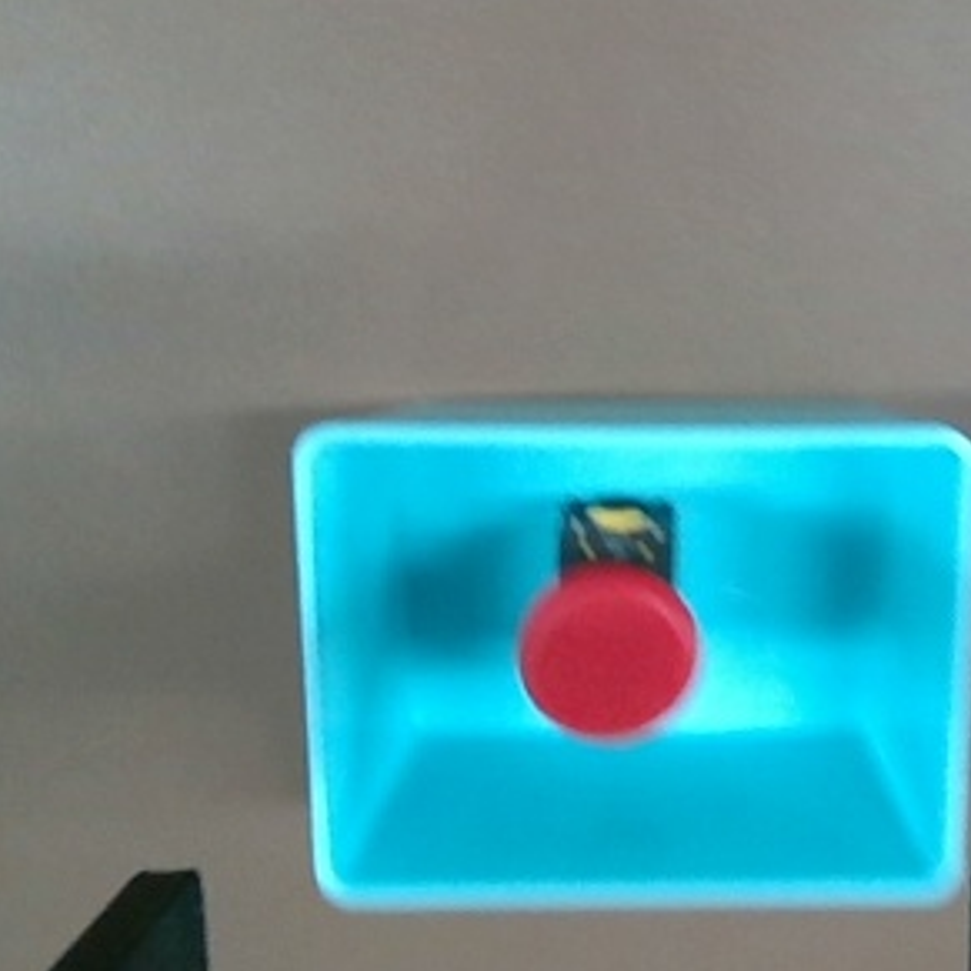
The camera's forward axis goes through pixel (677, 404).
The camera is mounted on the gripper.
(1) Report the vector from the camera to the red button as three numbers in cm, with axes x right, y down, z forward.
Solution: (-1.4, 4.8, 26.8)
